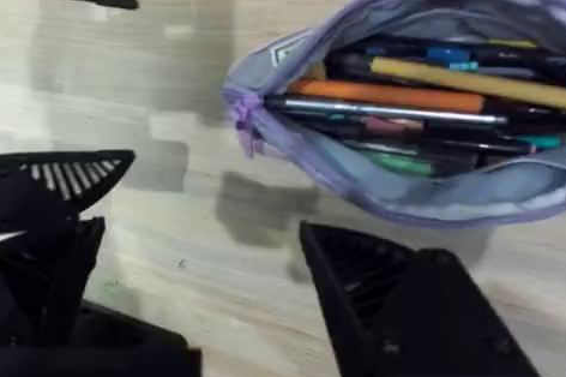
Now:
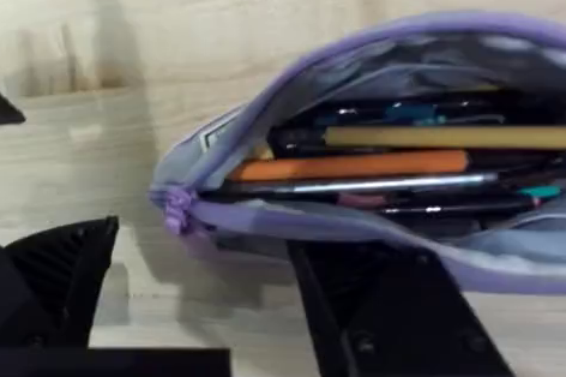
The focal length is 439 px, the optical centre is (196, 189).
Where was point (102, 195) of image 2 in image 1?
[181, 85]
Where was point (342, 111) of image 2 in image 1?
[390, 44]
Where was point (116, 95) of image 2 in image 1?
[208, 3]
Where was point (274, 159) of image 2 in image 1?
[326, 78]
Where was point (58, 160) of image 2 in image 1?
[151, 50]
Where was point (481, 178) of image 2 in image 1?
[493, 120]
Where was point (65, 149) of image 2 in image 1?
[158, 42]
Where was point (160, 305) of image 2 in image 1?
[210, 182]
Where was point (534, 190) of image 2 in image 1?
[536, 139]
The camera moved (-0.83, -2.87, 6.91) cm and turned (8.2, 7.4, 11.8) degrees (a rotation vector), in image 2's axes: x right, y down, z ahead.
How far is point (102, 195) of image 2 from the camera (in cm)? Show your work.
In image 1: (181, 85)
Lens distortion: small
Without the rotation = (181, 85) rotated by (-8.2, -7.4, -11.8) degrees = (110, 159)
Parallax in y = 159 - 195 = -36 px
Pixels from centre = 159 - 189 = -30 px
Depth = (focal length × move down - pixels from centre × move ahead) / parallax = (439 × (-2.87) - (-30) × 6.91) / (-36) = (-1259.93 - (-207.3)) / (-36) = -1052.63 / (-36) = 29.2 cm
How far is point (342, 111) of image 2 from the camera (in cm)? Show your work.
In image 1: (390, 44)
Lens distortion: small
Without the rotation = (390, 44) rotated by (-8.2, -7.4, -11.8) degrees = (295, 87)
Parallax in x = 295 - 342 = -47 px
Pixels from centre = 295 - 196 = 99 px
Depth = (focal length × move right - pixels from centre × move ahead) / parallax = (439 × (-0.83) - 99 × 6.91) / (-47) = (-364.37 - 684.09) / (-47) = -1048.46 / (-47) = 22.3 cm
